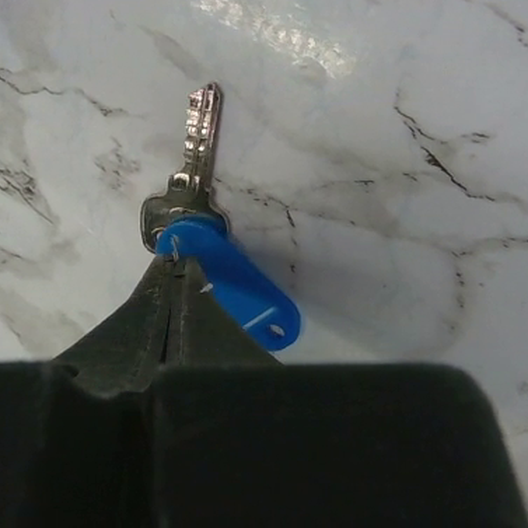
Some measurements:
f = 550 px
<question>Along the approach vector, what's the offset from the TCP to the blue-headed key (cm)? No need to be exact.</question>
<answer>1</answer>
